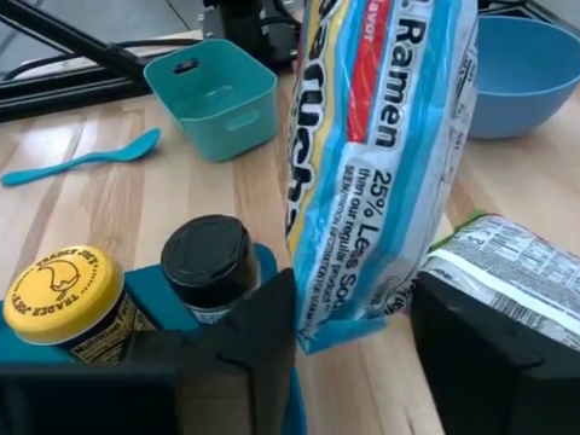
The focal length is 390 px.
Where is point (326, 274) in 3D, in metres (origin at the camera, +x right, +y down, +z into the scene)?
(0.008, 0.012, 0.085)

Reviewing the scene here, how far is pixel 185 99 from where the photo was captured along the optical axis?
483 millimetres

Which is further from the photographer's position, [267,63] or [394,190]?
[267,63]

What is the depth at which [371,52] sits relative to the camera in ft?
0.25

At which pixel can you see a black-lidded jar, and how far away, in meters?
[209,256], 0.191 meters

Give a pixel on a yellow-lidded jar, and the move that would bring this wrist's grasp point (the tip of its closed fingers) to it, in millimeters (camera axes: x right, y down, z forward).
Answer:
[59,296], offset (-121, 16, 74)

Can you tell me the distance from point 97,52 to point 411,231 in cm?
51.3

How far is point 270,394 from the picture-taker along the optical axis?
0.237 ft

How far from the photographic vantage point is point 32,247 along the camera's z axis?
0.37 m

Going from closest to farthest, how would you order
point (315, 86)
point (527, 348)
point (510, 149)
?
1. point (527, 348)
2. point (315, 86)
3. point (510, 149)

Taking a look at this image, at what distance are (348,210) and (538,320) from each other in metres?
0.19

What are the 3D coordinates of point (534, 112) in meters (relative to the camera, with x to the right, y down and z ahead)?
(0.205, -0.088, 0.313)

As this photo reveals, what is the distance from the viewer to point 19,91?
1.786 feet

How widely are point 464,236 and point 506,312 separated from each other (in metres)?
0.06

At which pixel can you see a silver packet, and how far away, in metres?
(549, 284), 0.215 metres

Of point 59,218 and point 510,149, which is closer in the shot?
point 510,149

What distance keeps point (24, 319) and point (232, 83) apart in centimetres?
37.3

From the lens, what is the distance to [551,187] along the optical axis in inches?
12.58

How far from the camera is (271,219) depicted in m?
0.35

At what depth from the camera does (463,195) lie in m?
0.33
